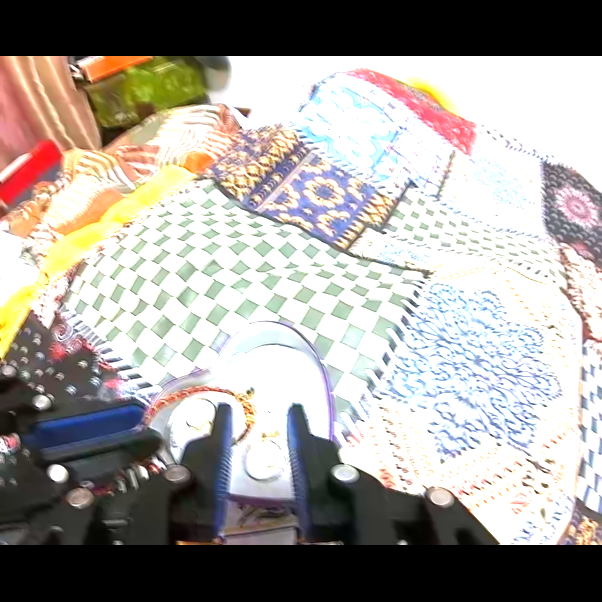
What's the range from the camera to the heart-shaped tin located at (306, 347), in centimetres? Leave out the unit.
17.0
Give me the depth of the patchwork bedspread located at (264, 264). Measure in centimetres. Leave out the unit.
25.4
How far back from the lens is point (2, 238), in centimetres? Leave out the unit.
49.1
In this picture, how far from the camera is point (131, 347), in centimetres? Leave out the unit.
20.0
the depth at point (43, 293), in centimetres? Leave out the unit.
25.6
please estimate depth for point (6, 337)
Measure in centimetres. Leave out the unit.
35.9
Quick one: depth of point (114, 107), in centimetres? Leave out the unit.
108.9
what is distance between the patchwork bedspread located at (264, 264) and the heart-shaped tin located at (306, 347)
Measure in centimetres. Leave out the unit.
10.5
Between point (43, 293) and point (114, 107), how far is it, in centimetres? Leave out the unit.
136.7
